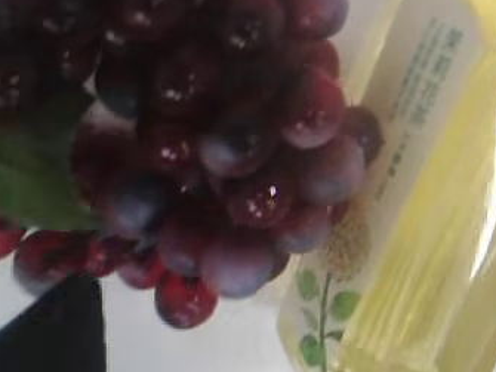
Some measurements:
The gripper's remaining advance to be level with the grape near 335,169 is 3 in.
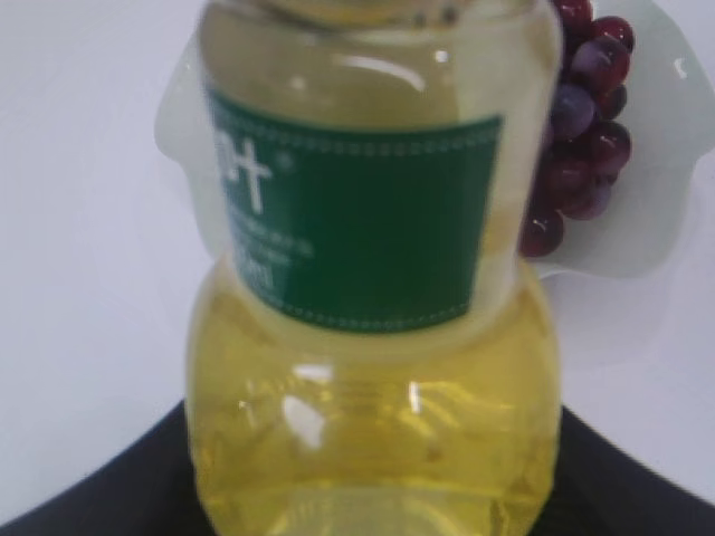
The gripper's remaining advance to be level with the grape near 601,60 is 4 in.
